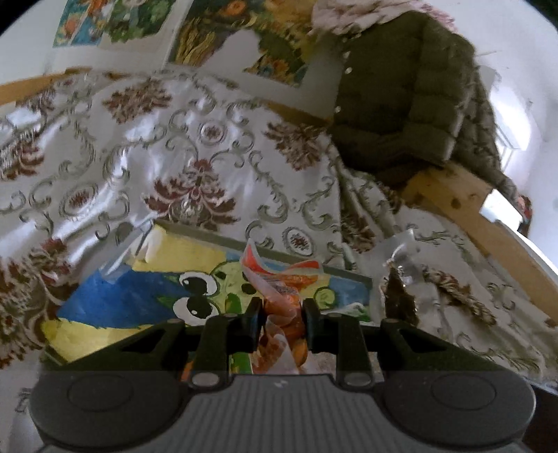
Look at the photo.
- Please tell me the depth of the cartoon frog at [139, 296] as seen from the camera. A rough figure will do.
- Estimated at 0.27 m.
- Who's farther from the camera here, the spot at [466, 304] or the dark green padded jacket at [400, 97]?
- It's the dark green padded jacket at [400, 97].
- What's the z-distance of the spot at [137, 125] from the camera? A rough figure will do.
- About 0.41 m from the camera.
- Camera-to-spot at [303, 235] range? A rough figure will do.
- Looks like 0.48 m.
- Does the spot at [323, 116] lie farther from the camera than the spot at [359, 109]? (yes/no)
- Yes.
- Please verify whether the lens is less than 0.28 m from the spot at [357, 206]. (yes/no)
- No.
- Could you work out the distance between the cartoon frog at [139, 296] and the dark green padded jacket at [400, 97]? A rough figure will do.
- Around 0.77 m.
